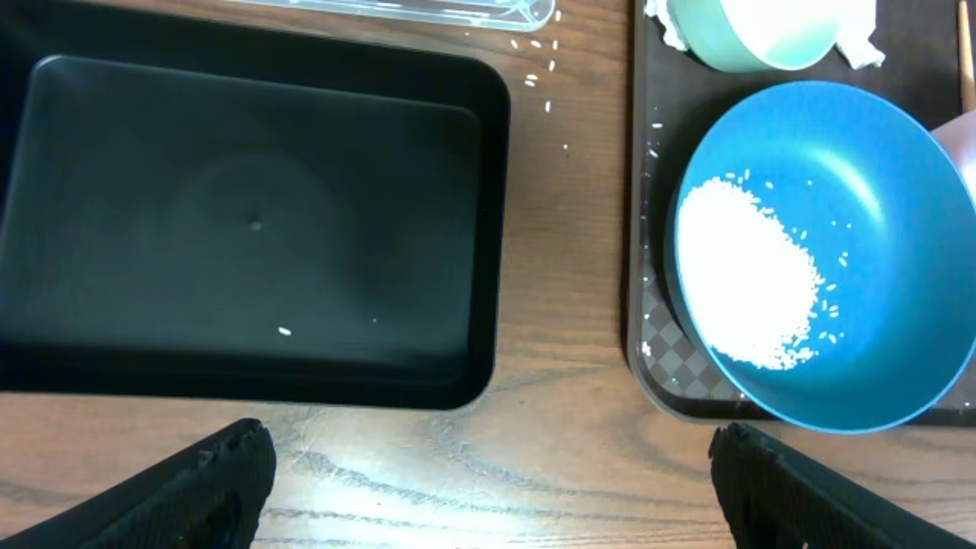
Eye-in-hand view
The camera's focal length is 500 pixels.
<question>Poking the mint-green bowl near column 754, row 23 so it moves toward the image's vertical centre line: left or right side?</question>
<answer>right</answer>
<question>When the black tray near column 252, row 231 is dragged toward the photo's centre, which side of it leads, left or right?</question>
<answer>right</answer>
